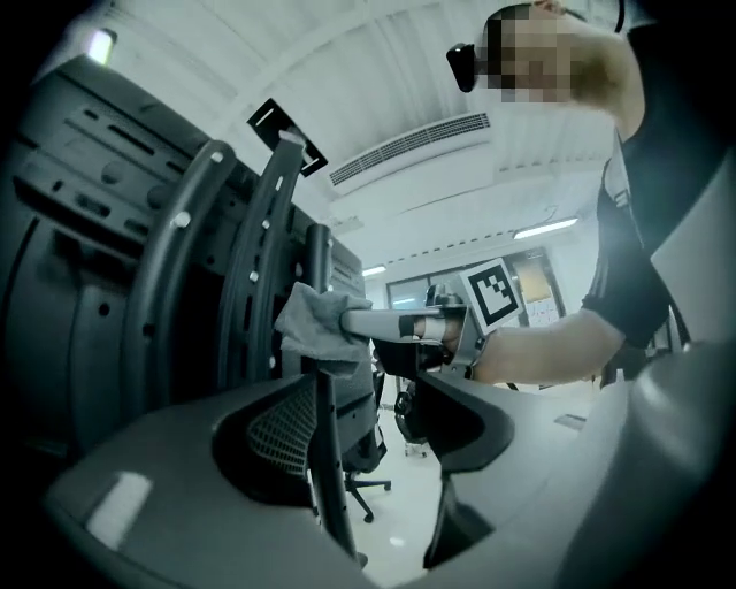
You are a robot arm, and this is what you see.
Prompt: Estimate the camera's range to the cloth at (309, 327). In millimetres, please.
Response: 185mm.

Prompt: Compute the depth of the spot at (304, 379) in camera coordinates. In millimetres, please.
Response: 82mm.

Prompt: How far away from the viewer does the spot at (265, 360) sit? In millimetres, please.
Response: 199mm.

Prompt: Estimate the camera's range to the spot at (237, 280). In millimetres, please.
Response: 191mm.

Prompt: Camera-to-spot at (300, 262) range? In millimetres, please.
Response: 315mm.

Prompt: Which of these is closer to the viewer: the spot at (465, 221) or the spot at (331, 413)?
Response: The spot at (331, 413).

